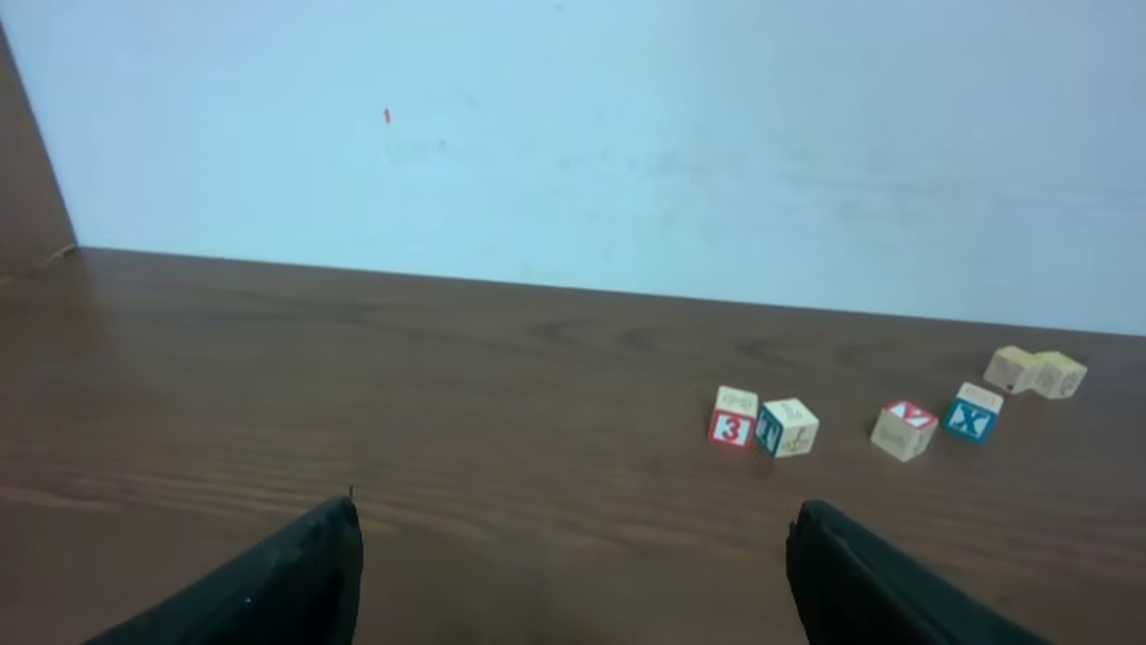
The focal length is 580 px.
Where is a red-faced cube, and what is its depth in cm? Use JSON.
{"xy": [735, 412], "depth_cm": 41.6}
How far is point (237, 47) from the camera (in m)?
0.537
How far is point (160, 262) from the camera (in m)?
0.628
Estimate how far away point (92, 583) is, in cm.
29.4
